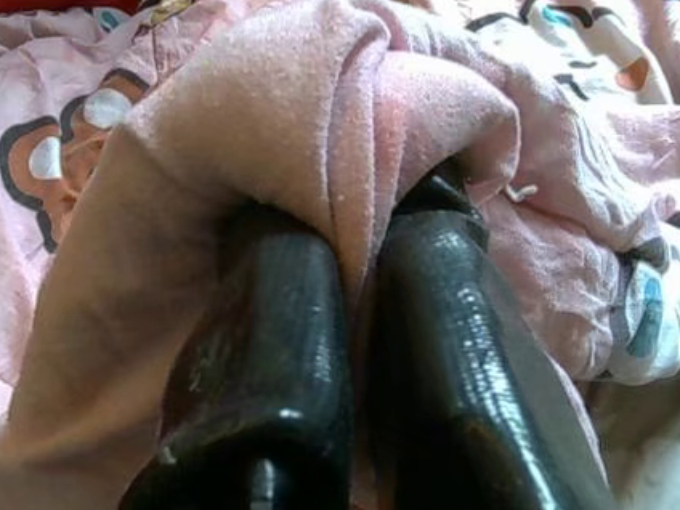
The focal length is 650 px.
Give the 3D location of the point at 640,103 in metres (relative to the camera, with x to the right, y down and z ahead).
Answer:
(0.227, -0.115, 0.491)

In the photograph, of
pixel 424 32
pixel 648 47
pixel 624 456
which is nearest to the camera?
pixel 424 32

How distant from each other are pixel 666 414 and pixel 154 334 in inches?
13.90

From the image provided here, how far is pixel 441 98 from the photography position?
0.258 ft

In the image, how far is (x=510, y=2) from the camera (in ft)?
1.888

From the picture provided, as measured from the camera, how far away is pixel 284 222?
0.070 meters

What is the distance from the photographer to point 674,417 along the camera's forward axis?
363mm

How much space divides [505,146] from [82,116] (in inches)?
20.01

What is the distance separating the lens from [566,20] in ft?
1.831

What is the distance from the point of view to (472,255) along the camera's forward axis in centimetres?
6.7

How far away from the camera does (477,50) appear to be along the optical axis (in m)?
0.102

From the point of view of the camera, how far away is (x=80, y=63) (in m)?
0.596

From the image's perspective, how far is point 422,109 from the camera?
0.076 meters

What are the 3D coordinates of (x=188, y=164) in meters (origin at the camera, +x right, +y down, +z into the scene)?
(-0.018, -0.011, 0.075)

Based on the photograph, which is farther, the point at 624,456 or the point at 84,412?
the point at 624,456

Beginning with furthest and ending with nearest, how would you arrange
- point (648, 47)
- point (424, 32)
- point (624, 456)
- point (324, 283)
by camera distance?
point (648, 47) → point (624, 456) → point (424, 32) → point (324, 283)

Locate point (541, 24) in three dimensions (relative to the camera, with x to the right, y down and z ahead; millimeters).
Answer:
(172, -197, 557)

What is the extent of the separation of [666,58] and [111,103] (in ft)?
1.472

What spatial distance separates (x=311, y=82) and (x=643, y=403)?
366 millimetres

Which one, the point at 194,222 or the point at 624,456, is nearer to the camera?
the point at 194,222

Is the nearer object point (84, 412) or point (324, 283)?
point (324, 283)

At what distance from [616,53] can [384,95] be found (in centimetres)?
51.7
